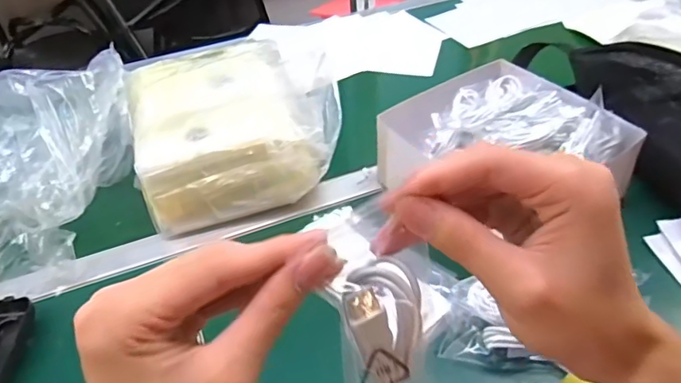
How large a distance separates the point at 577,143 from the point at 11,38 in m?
1.588

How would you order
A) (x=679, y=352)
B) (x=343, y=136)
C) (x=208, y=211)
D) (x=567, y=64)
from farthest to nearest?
(x=343, y=136)
(x=567, y=64)
(x=208, y=211)
(x=679, y=352)

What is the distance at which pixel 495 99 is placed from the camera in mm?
552

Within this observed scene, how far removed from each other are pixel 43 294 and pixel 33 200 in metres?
0.097

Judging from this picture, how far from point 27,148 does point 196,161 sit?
6.88 inches

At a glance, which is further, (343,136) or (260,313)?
(343,136)

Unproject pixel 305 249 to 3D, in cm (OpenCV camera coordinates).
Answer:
(-1.4, 2.3, 20.2)

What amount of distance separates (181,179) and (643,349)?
0.443 metres

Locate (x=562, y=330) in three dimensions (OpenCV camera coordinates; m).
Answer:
(0.088, 0.055, 0.205)

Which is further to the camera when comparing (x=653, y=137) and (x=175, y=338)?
(x=653, y=137)

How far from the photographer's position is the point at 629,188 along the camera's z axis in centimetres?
58.4

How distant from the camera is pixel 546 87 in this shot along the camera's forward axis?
58.7 cm

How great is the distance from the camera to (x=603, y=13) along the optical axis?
102.6 cm

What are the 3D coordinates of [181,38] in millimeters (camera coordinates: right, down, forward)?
(-510, -493, 1665)

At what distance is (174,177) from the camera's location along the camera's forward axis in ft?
1.759

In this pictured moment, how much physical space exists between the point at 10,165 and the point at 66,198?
0.300 ft

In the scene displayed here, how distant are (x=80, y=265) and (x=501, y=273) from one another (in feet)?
1.588

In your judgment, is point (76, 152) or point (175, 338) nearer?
point (175, 338)

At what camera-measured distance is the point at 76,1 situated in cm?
133.6

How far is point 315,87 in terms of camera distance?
1.915 ft

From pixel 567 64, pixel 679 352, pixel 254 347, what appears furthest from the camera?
pixel 567 64

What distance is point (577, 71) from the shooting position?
0.684m

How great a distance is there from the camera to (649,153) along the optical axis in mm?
606
